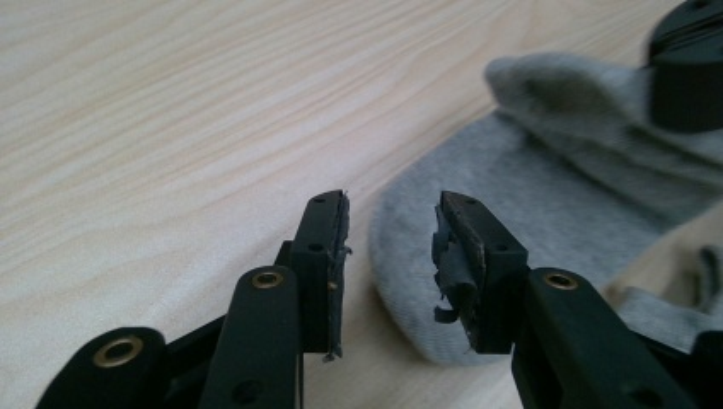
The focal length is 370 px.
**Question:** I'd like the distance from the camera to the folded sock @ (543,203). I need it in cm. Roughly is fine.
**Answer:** 15 cm.

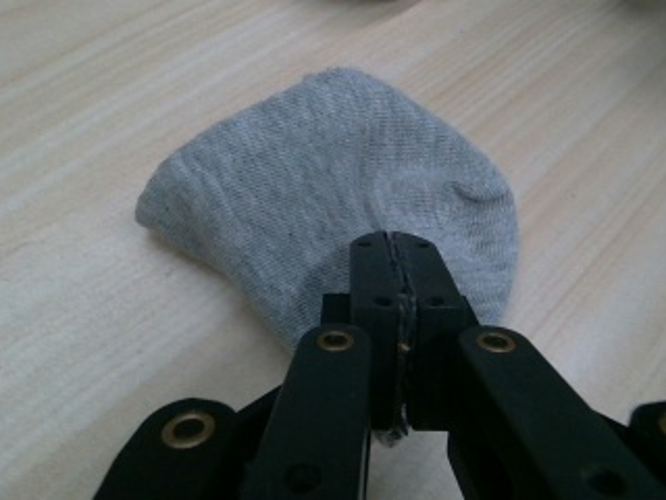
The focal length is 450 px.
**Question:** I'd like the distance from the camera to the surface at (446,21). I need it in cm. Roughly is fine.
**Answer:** 16 cm.

